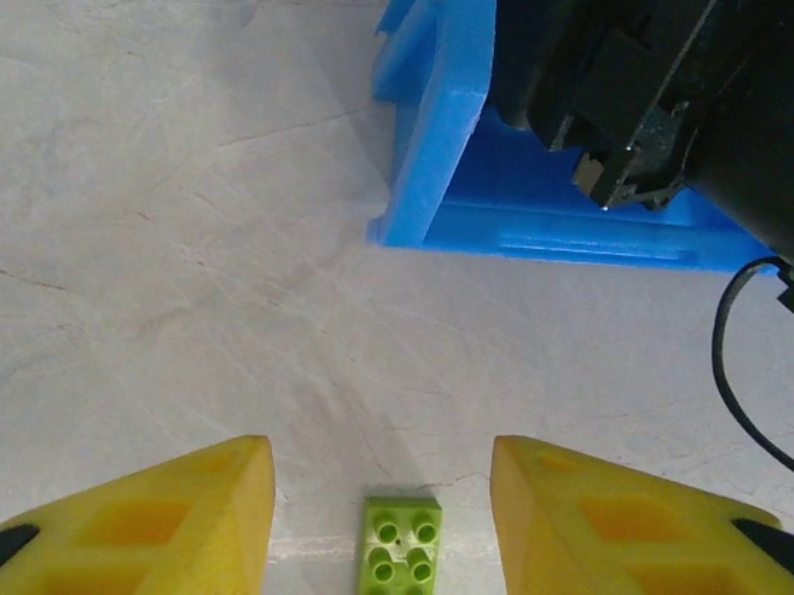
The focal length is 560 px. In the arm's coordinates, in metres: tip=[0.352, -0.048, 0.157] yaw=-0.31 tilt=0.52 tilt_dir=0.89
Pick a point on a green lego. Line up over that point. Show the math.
Green lego: at (400, 524)
Going straight down, the gripper lands at: (310, 349)
Offset right in the picture ≈ 0.036 m
Offset up in the picture ≈ -0.072 m
Picture right, in the arm's axes = (cos(yaw), sin(yaw)) = (cos(-0.31), sin(-0.31)) = (0.952, -0.305)
Picture up, in the arm's axes = (-sin(yaw), cos(yaw)) = (0.305, 0.952)
Move = offset right × picture right + offset up × picture up = 0.036 × (0.952, -0.305) + (-0.072) × (0.305, 0.952) = (0.012, -0.080) m
New position = tip + move = (0.352, -0.048) + (0.012, -0.080) = (0.364, -0.128) m
Length of the move = √(0.012² + (-0.080)²) = 0.081 m
Already lined up (within 0.02 m)? 0.081 ≥ 0.02, so no
